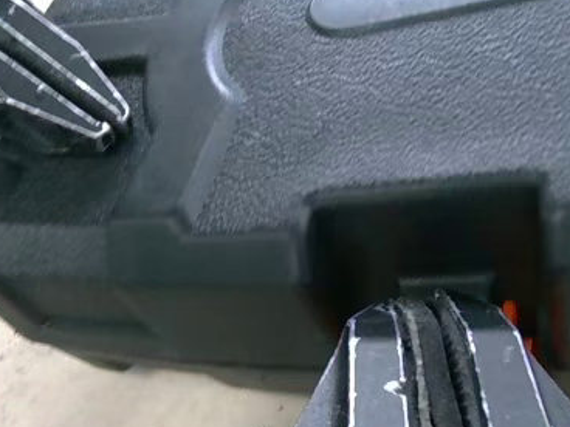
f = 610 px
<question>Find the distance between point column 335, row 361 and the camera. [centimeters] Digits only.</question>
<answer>7.1</answer>
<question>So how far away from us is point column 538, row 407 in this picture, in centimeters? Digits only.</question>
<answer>6.1</answer>
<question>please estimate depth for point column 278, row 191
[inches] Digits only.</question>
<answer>3.9</answer>
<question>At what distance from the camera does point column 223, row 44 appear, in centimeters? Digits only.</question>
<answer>13.4</answer>
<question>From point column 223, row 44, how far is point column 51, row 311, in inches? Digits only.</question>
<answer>2.7</answer>
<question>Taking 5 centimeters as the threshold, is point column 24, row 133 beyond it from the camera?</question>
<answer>Yes.</answer>
